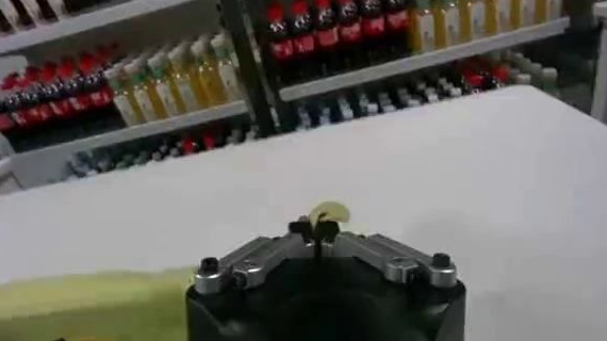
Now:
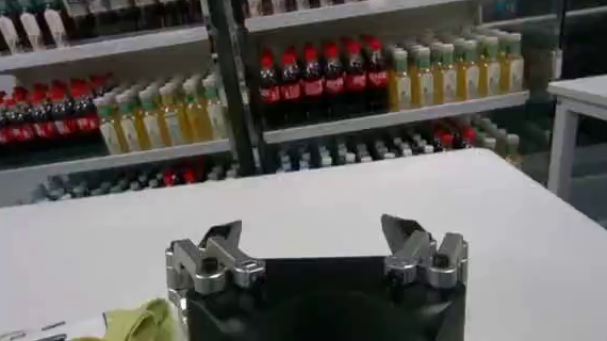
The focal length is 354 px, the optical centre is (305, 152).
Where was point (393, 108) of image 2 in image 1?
[416, 51]
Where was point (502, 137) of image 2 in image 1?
[537, 73]
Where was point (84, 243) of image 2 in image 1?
[108, 220]
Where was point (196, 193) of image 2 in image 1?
[215, 160]
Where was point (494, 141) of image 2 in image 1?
[528, 77]
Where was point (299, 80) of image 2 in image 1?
[312, 31]
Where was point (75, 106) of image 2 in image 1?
[86, 80]
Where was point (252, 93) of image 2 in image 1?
[264, 49]
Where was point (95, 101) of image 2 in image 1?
[105, 74]
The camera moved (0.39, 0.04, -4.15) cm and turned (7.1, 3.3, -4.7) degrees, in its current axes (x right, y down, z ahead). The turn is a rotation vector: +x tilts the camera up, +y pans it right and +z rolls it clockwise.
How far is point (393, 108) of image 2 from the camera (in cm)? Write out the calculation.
Match in image 1: (416, 51)
Lens distortion: small
Corrected for the turn = (416, 51) rotated by (-7.1, -3.3, 4.7) degrees = (397, 106)
Parallax in x = 397 - 393 = 4 px, too small to triangulate
Estimated depth ≈ 118.1 cm
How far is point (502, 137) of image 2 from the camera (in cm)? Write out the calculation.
Match in image 1: (537, 73)
Lens distortion: small
Corrected for the turn = (537, 73) rotated by (-7.1, -3.3, 4.7) degrees = (509, 137)
Parallax in x = 509 - 502 = 7 px, too small to triangulate
Estimated depth ≈ 123.5 cm
